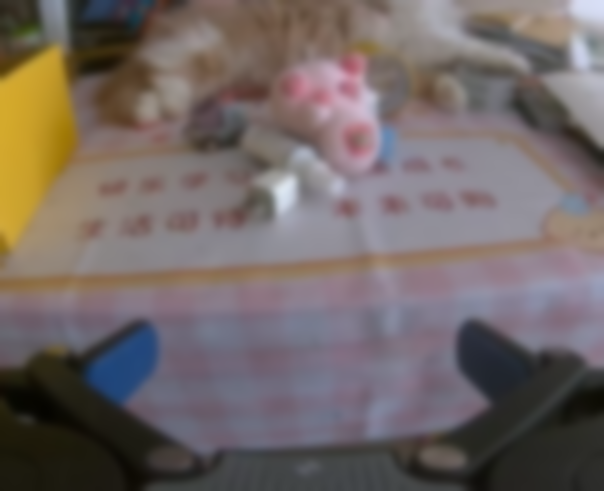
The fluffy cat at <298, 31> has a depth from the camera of 21.8 inches.
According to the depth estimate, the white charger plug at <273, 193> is 12.7 inches from the camera.
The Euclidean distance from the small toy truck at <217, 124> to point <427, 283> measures 10.1 inches.
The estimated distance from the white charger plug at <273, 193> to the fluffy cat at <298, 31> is 13.1 inches.
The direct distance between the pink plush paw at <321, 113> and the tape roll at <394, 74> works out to 6.8 inches.
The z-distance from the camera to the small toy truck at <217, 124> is 16.7 inches.
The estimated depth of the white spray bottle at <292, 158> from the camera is 14.0 inches.
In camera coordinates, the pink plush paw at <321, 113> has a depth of 13.8 inches.
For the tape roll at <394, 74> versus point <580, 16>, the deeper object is point <580, 16>.
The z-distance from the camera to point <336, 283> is 11.1 inches.
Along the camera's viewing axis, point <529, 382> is 2.9 inches out.
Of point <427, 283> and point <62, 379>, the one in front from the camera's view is point <62, 379>.
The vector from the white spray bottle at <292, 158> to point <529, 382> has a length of 11.9 inches.
